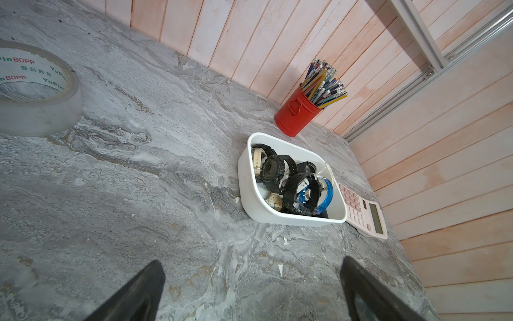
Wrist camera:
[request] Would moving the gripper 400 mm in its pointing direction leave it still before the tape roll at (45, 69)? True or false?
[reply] False.
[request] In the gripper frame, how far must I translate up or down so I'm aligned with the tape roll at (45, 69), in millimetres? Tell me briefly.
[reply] 86 mm up in the tool frame.
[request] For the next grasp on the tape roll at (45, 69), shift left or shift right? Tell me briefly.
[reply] The answer is left.
